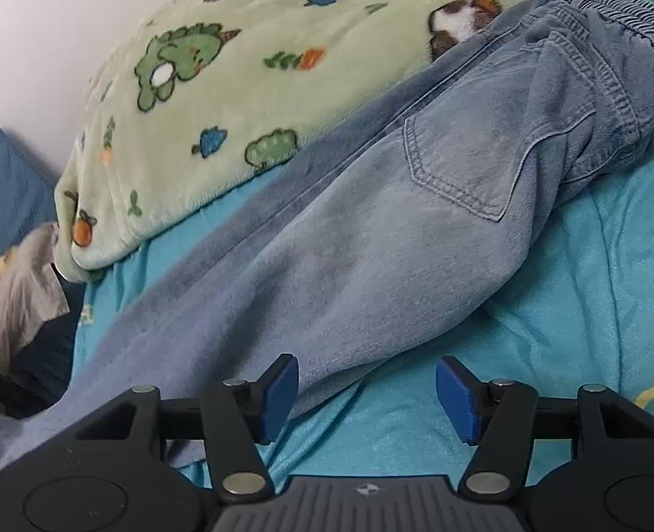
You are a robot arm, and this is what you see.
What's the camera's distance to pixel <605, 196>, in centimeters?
Depth: 21.9 cm.
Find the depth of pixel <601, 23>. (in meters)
0.205 m from the camera.
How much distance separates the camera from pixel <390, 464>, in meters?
Roughly 0.207 m from the viewpoint.
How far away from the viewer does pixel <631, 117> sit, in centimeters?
Somewhere near 18.1 cm.
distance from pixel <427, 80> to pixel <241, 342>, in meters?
It comes to 0.277 m.
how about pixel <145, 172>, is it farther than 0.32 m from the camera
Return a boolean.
True
